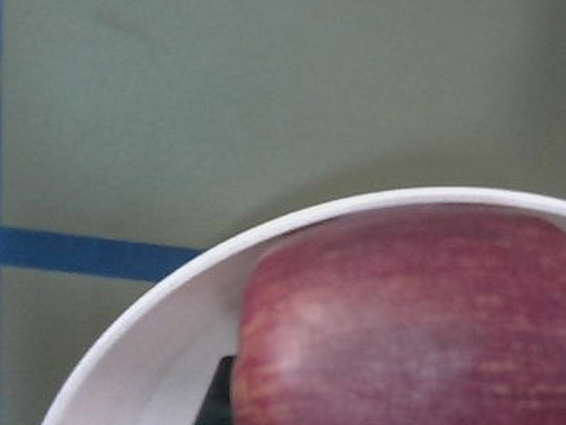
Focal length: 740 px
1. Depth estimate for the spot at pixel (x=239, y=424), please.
It's about 0.124m away.
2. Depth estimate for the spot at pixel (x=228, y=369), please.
It's about 0.146m away.
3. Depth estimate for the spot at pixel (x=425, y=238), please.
It's about 0.131m away.
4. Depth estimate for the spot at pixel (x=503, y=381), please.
It's about 0.114m away.
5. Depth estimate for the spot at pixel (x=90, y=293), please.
It's about 0.187m away.
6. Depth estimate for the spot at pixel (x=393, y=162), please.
It's about 0.173m away.
